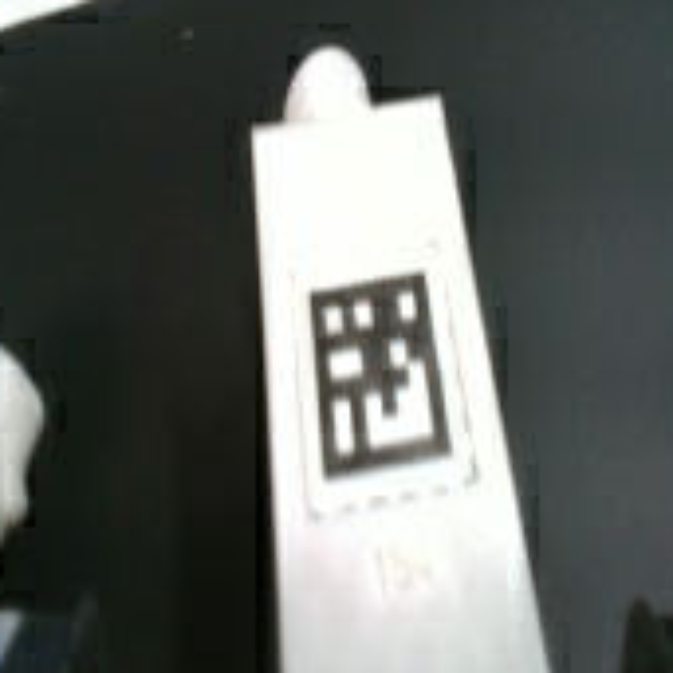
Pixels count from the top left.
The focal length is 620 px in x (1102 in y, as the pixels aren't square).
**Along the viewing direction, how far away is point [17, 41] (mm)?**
165 mm

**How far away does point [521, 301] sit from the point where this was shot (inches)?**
5.7 in

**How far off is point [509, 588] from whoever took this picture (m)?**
0.087 m

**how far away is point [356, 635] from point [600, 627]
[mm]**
61 mm

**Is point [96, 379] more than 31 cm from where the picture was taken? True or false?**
false

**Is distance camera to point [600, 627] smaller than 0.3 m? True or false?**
true

